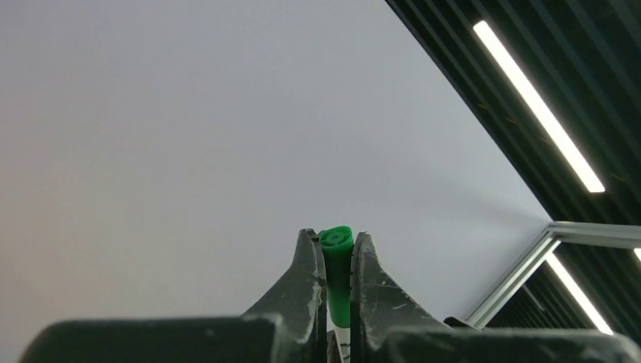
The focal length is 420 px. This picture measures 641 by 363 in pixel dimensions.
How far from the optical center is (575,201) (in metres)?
2.83

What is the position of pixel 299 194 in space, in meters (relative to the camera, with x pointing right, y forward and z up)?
(-0.039, 0.788, -0.025)

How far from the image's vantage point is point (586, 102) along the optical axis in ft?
7.41

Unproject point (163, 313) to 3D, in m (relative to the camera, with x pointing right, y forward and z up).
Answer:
(-0.270, 0.730, -0.227)

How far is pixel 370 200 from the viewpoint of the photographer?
0.82 m

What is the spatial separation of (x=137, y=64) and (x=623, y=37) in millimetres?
2212

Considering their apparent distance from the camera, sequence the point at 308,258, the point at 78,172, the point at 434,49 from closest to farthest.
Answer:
1. the point at 308,258
2. the point at 78,172
3. the point at 434,49

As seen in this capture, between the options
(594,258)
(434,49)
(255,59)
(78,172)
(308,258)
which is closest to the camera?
(308,258)

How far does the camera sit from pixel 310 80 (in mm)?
801

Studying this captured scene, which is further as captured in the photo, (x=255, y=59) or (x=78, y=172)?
(x=255, y=59)

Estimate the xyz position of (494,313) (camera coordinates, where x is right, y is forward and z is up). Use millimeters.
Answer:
(358, 840, -271)

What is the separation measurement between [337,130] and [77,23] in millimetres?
481

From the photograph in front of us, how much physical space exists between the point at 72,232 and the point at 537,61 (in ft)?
8.25

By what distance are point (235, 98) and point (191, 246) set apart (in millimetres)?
274

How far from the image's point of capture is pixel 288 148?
787 millimetres

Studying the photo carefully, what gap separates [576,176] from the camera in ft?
8.98

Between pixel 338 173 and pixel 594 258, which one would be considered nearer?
pixel 338 173

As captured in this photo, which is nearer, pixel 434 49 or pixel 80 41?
pixel 80 41

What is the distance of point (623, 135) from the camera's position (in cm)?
213.4

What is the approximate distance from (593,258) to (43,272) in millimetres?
3765

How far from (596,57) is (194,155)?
7.399 ft

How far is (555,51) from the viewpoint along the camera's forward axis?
225.2 centimetres

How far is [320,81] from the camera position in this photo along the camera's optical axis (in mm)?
805
